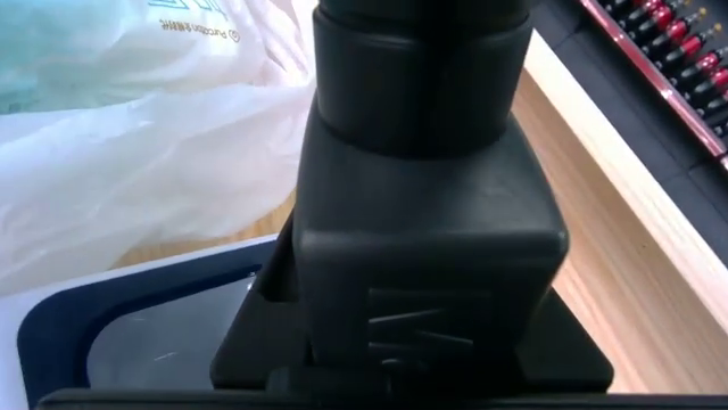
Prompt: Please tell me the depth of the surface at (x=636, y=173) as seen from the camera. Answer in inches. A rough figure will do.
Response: Looks like 6in.

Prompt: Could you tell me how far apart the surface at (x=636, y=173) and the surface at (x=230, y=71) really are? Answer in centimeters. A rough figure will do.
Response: About 20cm apart.

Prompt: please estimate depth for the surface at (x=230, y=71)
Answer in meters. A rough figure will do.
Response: 0.20m, roughly.

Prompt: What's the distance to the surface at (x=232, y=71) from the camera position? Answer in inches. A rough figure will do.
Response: 8in from the camera.

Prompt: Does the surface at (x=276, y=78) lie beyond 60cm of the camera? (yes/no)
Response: No

